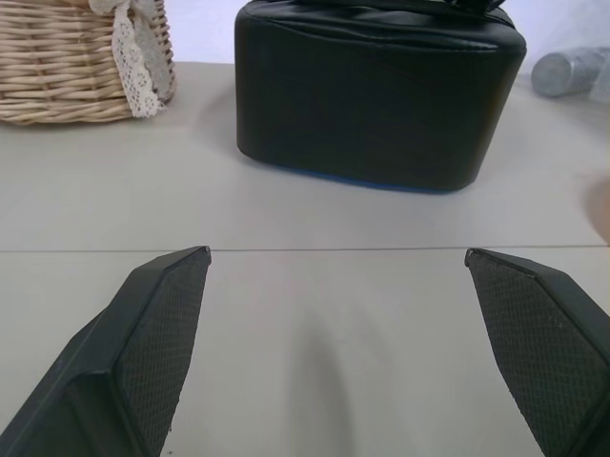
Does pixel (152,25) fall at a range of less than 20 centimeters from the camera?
no
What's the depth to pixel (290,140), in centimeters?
~28.2 centimeters
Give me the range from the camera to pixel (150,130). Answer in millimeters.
~346 millimeters
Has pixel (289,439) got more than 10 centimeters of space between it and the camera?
yes
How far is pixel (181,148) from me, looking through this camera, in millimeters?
~322 millimeters
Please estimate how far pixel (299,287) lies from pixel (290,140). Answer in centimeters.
~13.0 centimeters
